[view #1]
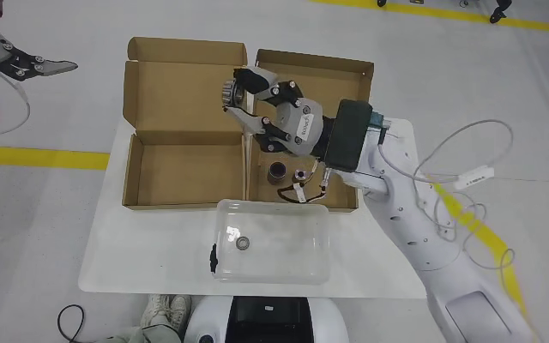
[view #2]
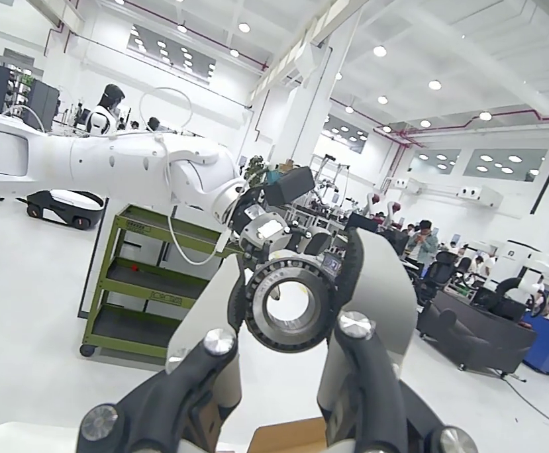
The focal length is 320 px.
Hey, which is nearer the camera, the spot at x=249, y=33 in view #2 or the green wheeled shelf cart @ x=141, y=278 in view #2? The green wheeled shelf cart @ x=141, y=278 in view #2.
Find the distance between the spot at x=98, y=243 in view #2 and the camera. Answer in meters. About 1.75 m.
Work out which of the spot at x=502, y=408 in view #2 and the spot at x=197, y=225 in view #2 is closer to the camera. The spot at x=197, y=225 in view #2.
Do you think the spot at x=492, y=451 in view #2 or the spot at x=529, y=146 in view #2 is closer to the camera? The spot at x=492, y=451 in view #2.
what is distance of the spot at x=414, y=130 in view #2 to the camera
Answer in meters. About 7.14 m.
